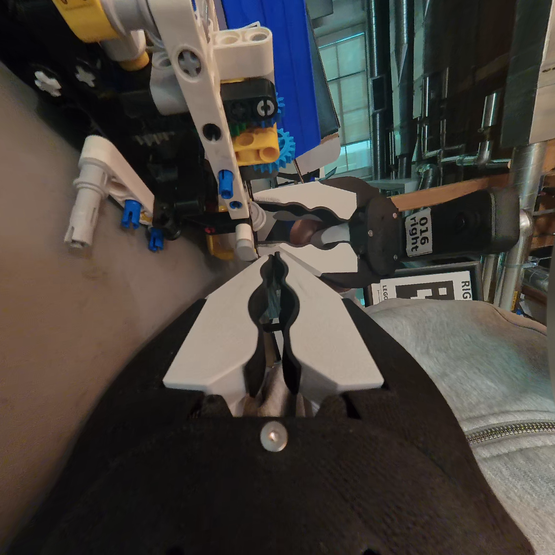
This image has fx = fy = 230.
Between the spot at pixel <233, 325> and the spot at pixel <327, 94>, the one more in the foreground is the spot at pixel <233, 325>.
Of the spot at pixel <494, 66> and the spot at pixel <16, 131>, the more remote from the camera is the spot at pixel <494, 66>.
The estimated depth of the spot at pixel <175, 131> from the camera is 7.6 centimeters.
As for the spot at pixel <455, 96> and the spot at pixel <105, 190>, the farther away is the spot at pixel <455, 96>.
